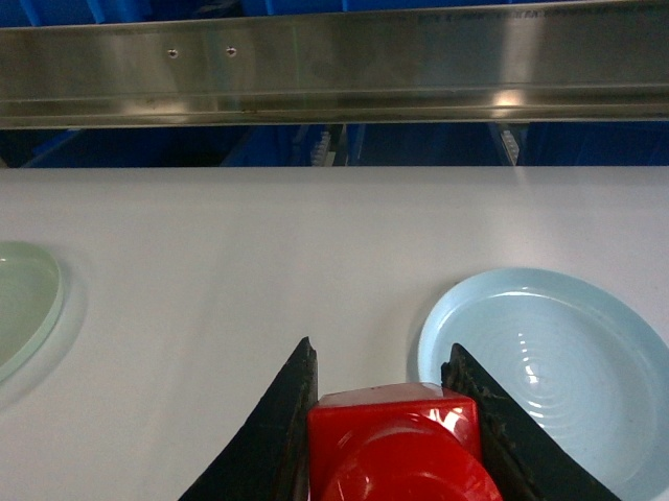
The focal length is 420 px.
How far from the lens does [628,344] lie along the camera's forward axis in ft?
1.04

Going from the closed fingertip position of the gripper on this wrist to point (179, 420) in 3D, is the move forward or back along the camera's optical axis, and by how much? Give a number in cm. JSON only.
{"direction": "forward", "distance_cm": 21.1}

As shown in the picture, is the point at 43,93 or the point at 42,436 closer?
the point at 42,436

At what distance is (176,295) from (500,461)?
14.62 inches

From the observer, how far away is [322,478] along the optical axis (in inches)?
2.76

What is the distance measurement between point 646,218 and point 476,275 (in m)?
0.21

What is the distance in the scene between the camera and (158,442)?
0.991ft

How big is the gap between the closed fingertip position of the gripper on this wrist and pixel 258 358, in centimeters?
26.0

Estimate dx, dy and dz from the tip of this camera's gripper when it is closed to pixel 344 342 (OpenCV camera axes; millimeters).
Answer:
(-7, 46, 243)

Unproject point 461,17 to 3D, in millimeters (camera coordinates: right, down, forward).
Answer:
(97, -199, 337)

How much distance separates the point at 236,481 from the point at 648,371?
345 millimetres

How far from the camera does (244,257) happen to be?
418 millimetres

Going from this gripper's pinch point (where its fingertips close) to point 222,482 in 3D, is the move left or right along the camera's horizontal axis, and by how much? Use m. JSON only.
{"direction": "left", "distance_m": 0.027}

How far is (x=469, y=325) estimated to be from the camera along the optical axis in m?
0.34

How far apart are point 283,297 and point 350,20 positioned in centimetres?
24.6

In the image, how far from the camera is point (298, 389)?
0.08m

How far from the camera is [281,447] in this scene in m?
0.07

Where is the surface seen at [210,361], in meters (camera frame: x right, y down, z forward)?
(-0.109, 0.084, 0.343)

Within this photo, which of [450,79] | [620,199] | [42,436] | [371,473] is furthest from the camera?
[620,199]

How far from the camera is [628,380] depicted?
0.30 metres

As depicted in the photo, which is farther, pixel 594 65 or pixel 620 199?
pixel 620 199

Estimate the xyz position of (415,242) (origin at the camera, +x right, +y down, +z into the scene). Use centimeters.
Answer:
(7.2, -1.7, 41.4)

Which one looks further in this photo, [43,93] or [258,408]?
[43,93]

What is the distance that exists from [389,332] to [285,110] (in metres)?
0.24

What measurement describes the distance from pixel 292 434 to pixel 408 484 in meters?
0.02

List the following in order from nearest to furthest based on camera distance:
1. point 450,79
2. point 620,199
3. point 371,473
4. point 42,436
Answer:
point 371,473
point 42,436
point 450,79
point 620,199

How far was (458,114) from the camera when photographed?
402mm
